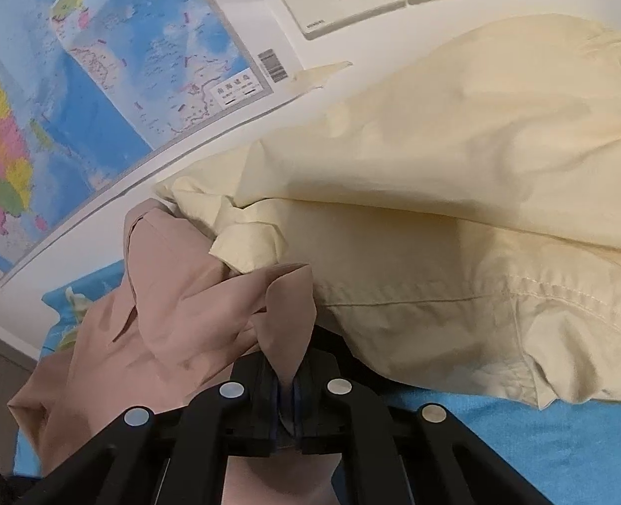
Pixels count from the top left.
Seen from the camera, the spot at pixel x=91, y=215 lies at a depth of 24 cm.
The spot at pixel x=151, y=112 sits 17 cm from the camera.
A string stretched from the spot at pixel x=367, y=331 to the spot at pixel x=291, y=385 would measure 5 cm.
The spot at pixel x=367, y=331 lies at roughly 13 cm from the camera.
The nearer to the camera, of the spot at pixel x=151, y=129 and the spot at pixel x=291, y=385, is the spot at pixel x=291, y=385.
